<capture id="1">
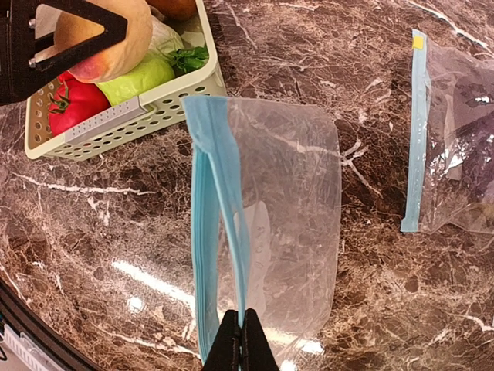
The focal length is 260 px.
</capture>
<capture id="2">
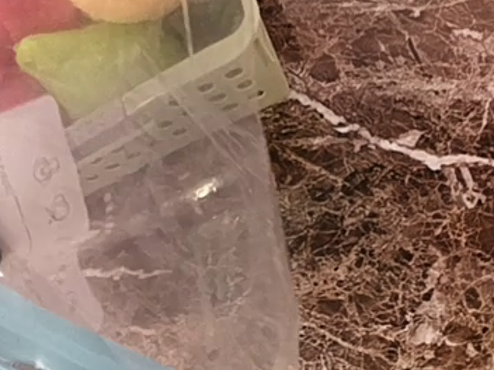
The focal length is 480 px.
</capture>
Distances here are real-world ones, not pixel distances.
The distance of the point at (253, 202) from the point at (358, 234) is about 6 cm.
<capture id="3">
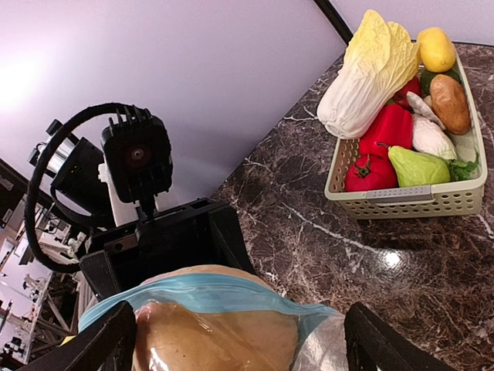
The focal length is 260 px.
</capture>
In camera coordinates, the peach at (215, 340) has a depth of 9 cm.
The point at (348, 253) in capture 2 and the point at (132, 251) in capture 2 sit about 11 cm from each other.
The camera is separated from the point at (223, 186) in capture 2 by 25 cm.
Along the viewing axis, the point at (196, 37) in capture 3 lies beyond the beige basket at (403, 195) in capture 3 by 38 cm.
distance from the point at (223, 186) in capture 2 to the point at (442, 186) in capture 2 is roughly 11 cm
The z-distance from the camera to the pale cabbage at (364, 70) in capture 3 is 32 cm.
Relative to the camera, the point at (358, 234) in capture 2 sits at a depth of 23 cm.
